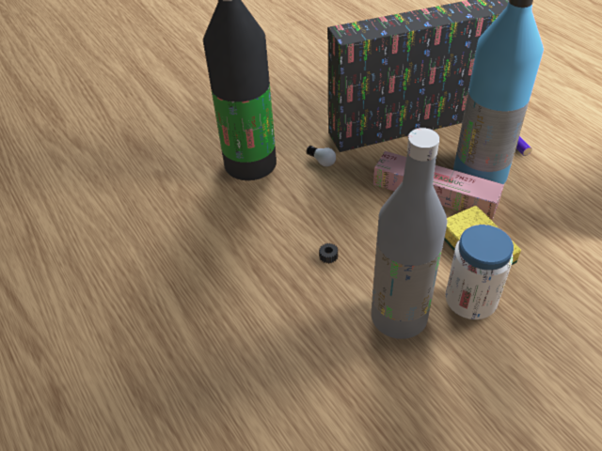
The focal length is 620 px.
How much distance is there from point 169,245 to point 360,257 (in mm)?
282

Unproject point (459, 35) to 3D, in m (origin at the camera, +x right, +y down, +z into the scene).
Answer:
(0.247, -0.297, 0.951)

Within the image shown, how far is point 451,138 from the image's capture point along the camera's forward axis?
3.487ft

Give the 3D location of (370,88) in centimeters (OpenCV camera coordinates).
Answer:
(11.0, -21.6, 97.1)

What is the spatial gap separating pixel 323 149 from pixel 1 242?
51.1cm

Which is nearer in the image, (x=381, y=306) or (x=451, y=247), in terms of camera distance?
(x=381, y=306)

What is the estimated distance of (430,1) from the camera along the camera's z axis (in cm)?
139.6

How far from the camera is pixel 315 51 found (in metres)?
1.268

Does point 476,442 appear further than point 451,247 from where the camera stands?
No

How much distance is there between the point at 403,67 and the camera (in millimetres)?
961

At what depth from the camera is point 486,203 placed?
0.908 metres

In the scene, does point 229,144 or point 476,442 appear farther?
point 229,144

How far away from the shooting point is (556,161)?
1.014m

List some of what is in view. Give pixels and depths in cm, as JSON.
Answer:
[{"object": "bottle", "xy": [409, 244], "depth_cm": 65.8}, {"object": "box", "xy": [446, 185], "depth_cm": 92.9}]

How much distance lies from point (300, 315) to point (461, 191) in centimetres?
31.2

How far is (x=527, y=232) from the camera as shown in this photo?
2.981 feet

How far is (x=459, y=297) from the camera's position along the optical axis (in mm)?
784

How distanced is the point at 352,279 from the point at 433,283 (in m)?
0.157
